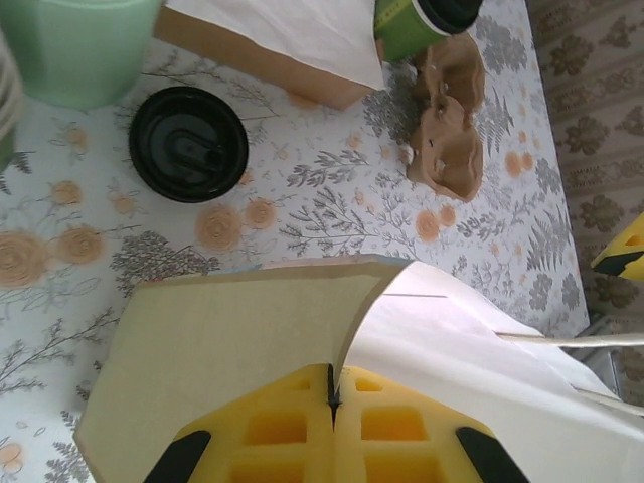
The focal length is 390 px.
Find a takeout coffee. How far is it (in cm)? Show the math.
Position in the image: (418, 22)
Endpoints: (373, 31), (465, 31)
Size in pixels = 465 - 373 = 92 px
Real size ~ 9.5 cm
Distance = focal length * real size / size in pixels = 390 * 9.5 / 92 = 40.3 cm
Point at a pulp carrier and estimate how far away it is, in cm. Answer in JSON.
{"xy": [448, 121], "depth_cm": 45.8}
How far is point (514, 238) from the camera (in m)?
0.583
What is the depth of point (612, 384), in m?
0.708
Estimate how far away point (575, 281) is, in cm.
67.0
